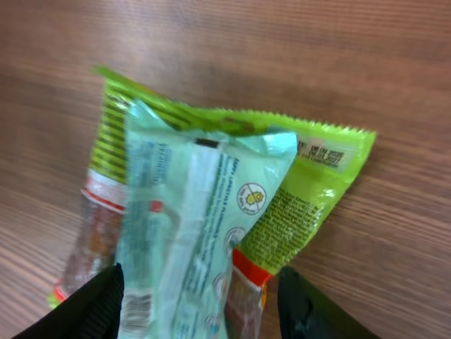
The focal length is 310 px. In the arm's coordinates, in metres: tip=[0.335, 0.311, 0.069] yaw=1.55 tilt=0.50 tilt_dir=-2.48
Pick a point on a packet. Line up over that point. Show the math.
Packet: pixel (206, 175)
Where the gripper would land: (227, 248)
Gap right in the image: about -0.010 m
Gap up in the image: about 0.030 m
Image right, in the arm's axes = (cos(yaw), sin(yaw)) = (cos(1.55), sin(1.55)) = (0.021, 1.000)
Image up, in the arm's axes = (-sin(yaw), cos(yaw)) = (-1.000, 0.021)
Move = gap right * image right + gap up * image up = -0.010 * (0.021, 1.000) + 0.030 * (-1.000, 0.021) = (-0.030, -0.009) m
Goal = tip + move = (0.335, 0.311) + (-0.030, -0.009) = (0.305, 0.302) m
Distance to move = sqrt((-0.030)^2 + (-0.009)^2) = 0.031 m
Lined up to begin with (within 0.02 m)? 0.031 >= 0.02, so no
